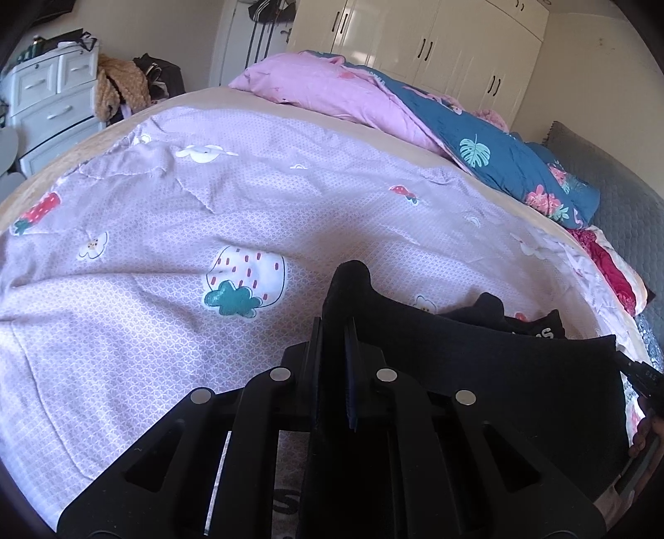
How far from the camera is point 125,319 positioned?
11.7 centimetres

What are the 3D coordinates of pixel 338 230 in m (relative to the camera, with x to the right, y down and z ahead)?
(0.007, -0.033, 0.248)

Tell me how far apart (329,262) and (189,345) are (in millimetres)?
127

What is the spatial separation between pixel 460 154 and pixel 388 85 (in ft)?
1.252

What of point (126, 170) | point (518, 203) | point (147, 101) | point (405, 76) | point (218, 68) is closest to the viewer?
point (126, 170)

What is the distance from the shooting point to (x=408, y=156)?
0.636 metres

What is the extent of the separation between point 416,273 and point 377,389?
182 mm

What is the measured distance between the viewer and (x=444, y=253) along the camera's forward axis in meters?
0.277

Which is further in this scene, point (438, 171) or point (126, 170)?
point (438, 171)

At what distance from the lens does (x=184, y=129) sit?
0.322 metres

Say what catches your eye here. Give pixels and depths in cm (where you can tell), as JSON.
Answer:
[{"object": "lilac strawberry-print sheet", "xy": [165, 257], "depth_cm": 16.6}, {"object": "black garment", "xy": [477, 365]}]

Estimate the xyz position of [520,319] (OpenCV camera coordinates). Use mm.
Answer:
(227, 66, 241)

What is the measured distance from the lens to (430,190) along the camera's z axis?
1.368ft

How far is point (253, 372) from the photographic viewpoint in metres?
0.134

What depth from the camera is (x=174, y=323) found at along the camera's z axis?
12.6 cm

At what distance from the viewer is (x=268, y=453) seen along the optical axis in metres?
0.046

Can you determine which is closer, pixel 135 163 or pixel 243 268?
pixel 243 268

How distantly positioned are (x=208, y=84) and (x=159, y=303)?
3400 millimetres
